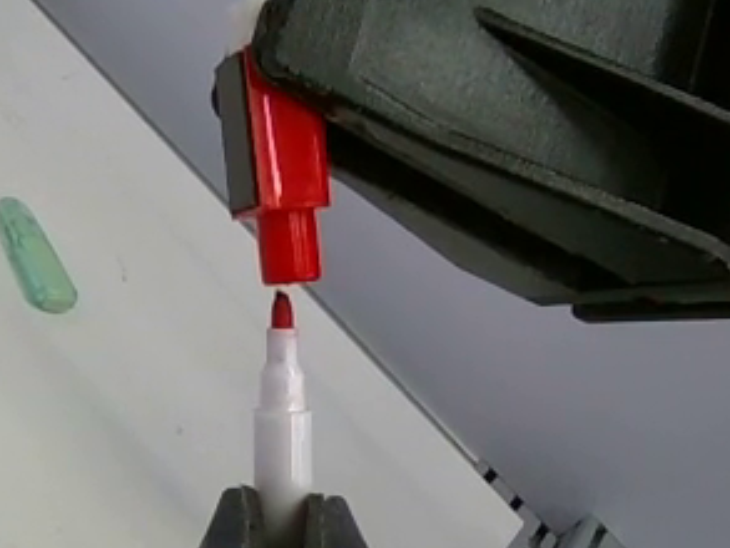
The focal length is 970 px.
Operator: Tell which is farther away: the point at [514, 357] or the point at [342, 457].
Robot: The point at [514, 357].
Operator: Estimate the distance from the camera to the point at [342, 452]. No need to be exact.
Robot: 626 mm.
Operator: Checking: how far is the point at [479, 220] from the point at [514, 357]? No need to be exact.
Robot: 646 mm.
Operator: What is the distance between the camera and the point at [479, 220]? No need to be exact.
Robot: 171 mm.
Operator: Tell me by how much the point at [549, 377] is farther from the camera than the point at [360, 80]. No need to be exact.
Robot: 654 mm.
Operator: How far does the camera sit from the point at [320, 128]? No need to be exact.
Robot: 144 mm.
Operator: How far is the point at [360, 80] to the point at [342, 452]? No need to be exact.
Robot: 506 mm.
